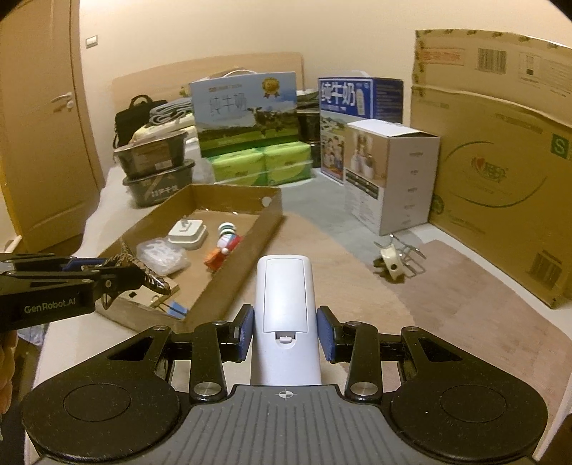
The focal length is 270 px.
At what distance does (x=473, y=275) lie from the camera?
35.3cm

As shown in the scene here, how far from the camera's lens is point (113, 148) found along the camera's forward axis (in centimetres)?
140.0

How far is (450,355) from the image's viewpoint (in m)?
0.07

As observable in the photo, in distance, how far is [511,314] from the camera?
276 mm

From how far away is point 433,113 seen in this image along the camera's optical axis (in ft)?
1.30

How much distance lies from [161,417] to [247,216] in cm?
51.3

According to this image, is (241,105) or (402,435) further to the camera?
(241,105)

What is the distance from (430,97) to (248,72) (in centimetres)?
131.7

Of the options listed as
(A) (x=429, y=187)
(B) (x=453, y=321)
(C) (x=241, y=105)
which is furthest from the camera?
(C) (x=241, y=105)

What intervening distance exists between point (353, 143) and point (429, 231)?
8.79 inches

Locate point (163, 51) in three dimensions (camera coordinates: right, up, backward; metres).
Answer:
(-0.777, 1.238, -1.219)

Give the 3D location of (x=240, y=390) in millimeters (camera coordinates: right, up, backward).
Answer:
(-11, -35, -58)

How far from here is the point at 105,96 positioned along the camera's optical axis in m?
1.20

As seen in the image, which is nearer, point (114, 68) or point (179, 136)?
point (179, 136)

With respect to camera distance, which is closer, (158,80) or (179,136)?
(179,136)

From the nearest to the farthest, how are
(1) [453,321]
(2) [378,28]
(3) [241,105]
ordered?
1. (1) [453,321]
2. (3) [241,105]
3. (2) [378,28]

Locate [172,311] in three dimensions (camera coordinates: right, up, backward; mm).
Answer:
(-146, -82, -316)

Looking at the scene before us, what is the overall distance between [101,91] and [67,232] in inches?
40.76

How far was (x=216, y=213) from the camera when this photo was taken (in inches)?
22.27

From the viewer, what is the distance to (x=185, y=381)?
246 mm

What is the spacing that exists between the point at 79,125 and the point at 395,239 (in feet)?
6.16

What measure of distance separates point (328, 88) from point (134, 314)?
634mm

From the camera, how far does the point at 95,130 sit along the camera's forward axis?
4.207 feet
